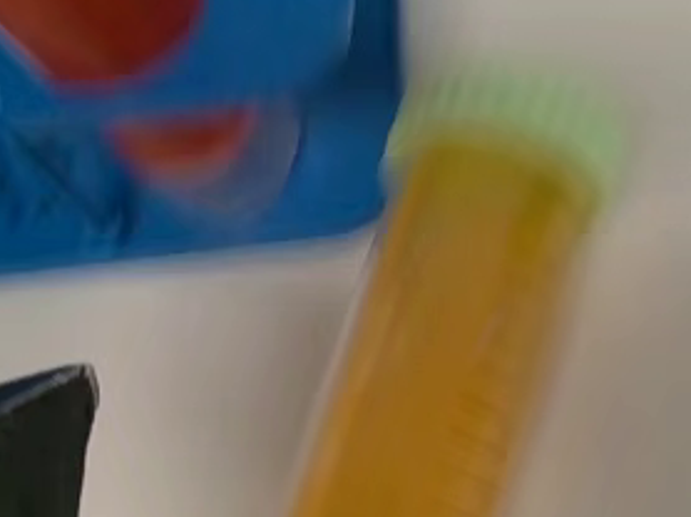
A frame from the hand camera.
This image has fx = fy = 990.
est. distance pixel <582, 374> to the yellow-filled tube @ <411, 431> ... 0.036 m
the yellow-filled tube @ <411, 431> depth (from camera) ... 0.132 m
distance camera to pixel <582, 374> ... 0.153 m
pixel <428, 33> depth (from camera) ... 0.190 m
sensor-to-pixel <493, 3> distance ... 0.190 m
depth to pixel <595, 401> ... 0.151 m
